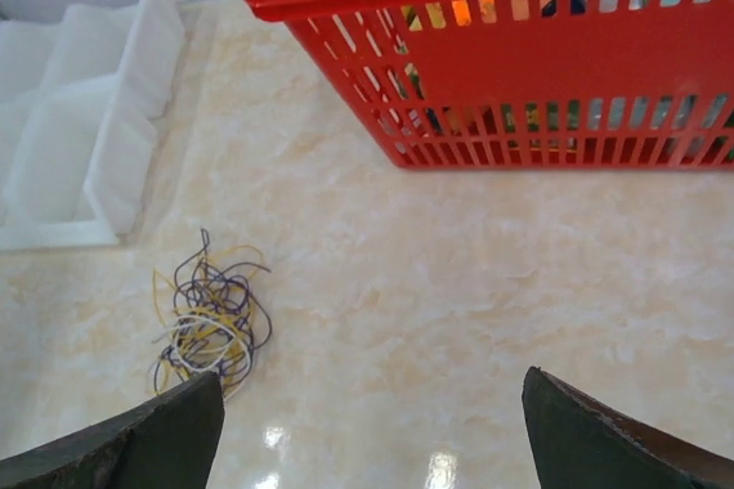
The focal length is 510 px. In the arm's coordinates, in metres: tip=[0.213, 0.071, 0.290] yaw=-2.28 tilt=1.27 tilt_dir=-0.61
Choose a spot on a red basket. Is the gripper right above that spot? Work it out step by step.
Red basket: pixel (685, 84)
Going straight down, the gripper lands at: (481, 465)
Gap right in the image ≈ 0.161 m
Gap up in the image ≈ 0.221 m
Image right, in the arm's axes = (cos(yaw), sin(yaw)) = (cos(-2.28), sin(-2.28)) = (-0.651, -0.759)
Image up, in the arm's axes = (-sin(yaw), cos(yaw)) = (0.759, -0.651)
Move = gap right × image right + gap up × image up = 0.161 × (-0.651, -0.759) + 0.221 × (0.759, -0.651) = (0.063, -0.266) m
Target = tip + move = (0.213, 0.071) + (0.063, -0.266) = (0.276, -0.195) m
Distance to move = √(0.063² + (-0.266)²) = 0.273 m
Lined up (within 0.02 m)? 0.273 ≥ 0.02, so no
